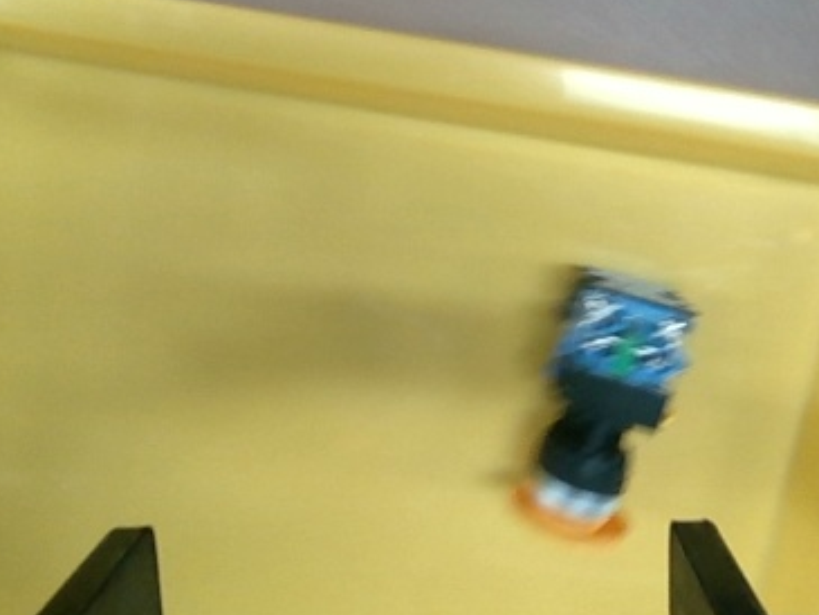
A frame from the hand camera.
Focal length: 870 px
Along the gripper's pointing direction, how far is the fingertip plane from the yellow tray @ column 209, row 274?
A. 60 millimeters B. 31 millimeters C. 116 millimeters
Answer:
C
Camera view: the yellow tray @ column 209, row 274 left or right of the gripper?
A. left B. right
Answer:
A
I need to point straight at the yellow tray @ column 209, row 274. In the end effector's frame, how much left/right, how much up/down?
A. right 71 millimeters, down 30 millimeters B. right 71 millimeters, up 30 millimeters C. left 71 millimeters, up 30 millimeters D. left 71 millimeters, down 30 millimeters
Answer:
C
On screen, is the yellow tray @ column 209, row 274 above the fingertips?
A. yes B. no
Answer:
A
